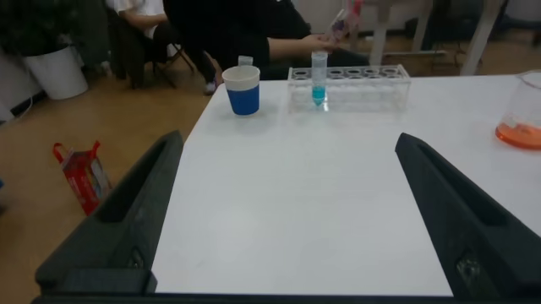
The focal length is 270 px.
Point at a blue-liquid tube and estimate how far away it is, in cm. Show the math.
Pixel: (319, 56)
Edges: (319, 51), (319, 105)
Size in the image = 105 − 51 = 54 px
Actual size ≈ 10.6 cm
Distance from the camera = focal length × actual size ÷ size in the image = 270 × 10.6 ÷ 54 = 53.0 cm
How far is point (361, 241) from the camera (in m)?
0.34
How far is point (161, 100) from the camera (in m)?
2.30
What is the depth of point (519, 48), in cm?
252.5
